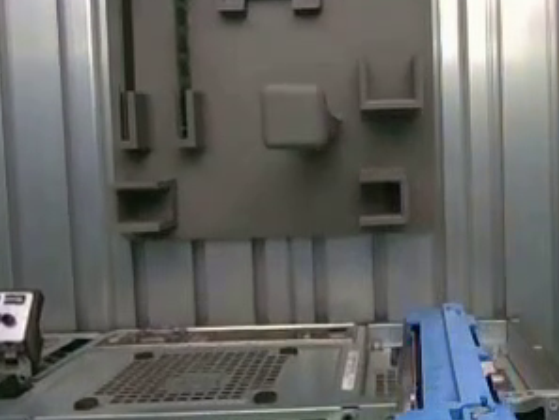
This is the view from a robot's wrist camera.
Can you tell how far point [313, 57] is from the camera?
47.9 cm
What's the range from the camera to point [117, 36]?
48.4 cm
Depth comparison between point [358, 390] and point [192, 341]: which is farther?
point [192, 341]
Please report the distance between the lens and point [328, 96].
47.9 cm
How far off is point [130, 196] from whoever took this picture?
47.3 cm
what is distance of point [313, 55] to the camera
47.8 cm
